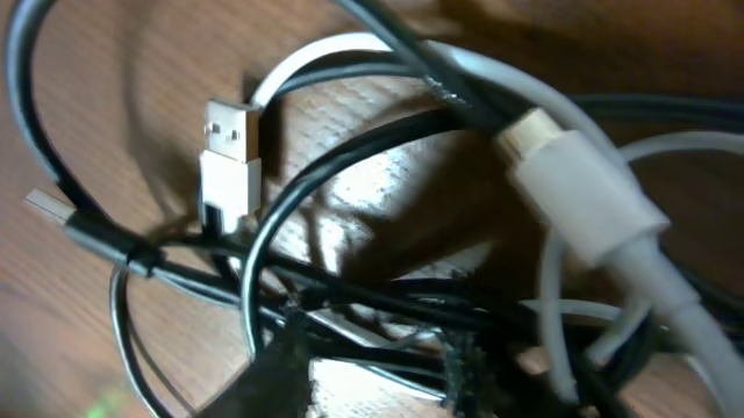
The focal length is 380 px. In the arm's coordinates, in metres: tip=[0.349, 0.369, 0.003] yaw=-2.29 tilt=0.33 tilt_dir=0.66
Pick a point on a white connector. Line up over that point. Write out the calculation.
White connector: at (228, 160)
Going straight down, the gripper lands at: (371, 338)
Offset right in the image ≈ -0.038 m
Offset up in the image ≈ 0.044 m
Image right, in the arm's axes = (cos(yaw), sin(yaw)) = (cos(-2.29), sin(-2.29)) = (-0.659, -0.752)
Image up, in the arm's axes = (-sin(yaw), cos(yaw)) = (0.752, -0.659)
Move = offset right · image right + offset up · image up = -0.038 · (-0.659, -0.752) + 0.044 · (0.752, -0.659) = (0.058, 0.000) m
Goal = tip + move = (0.349, 0.369) + (0.058, 0.000) = (0.407, 0.369) m
Distance to move = √(0.058² + 0.000²) = 0.058 m
Already lined up (within 0.02 m)? 0.058 ≥ 0.02, so no
